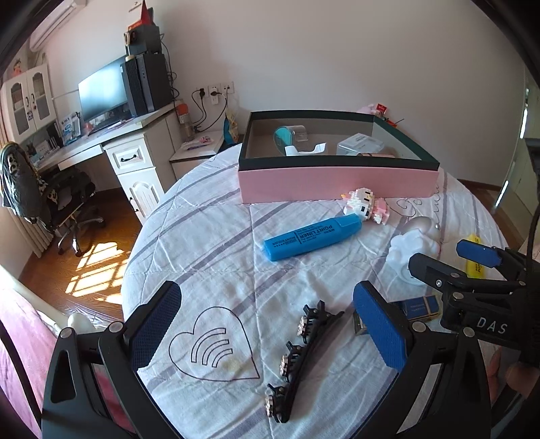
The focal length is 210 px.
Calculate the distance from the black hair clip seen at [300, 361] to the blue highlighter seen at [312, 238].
The direct distance between the black hair clip and the blue highlighter works out to 11.0cm.

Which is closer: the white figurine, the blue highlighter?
Of the white figurine and the blue highlighter, the one in front from the camera's view is the white figurine.

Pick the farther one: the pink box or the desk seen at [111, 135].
In terms of distance to the camera, between the pink box and the desk the larger belongs to the desk.

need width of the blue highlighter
To fit around the blue highlighter, the fingers should spread 2.5cm.

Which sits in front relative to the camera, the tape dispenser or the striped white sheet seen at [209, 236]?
Comparing the tape dispenser with the striped white sheet, the nearer to the camera is the striped white sheet.

